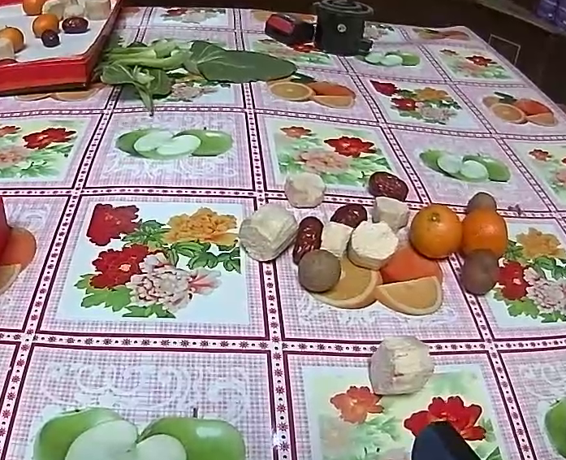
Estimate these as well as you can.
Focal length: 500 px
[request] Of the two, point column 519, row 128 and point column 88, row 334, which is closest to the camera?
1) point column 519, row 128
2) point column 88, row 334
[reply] 2) point column 88, row 334
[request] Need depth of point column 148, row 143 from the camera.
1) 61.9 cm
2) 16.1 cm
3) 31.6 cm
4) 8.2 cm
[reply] 3) 31.6 cm
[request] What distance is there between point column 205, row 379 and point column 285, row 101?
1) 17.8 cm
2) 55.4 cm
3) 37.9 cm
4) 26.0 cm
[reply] 4) 26.0 cm
